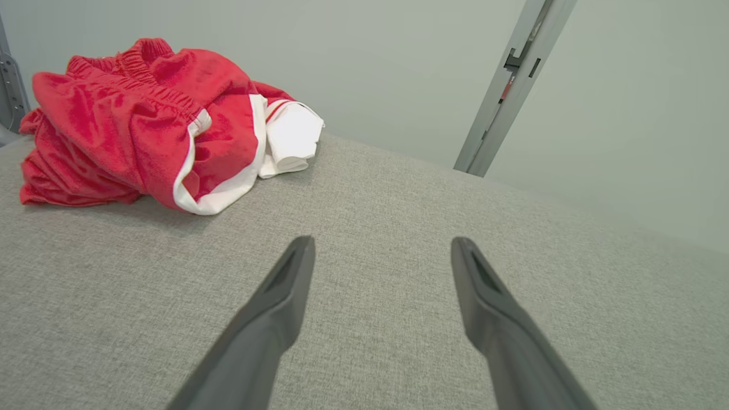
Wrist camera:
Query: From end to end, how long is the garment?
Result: 27.8 cm.
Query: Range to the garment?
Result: 21.4 cm.
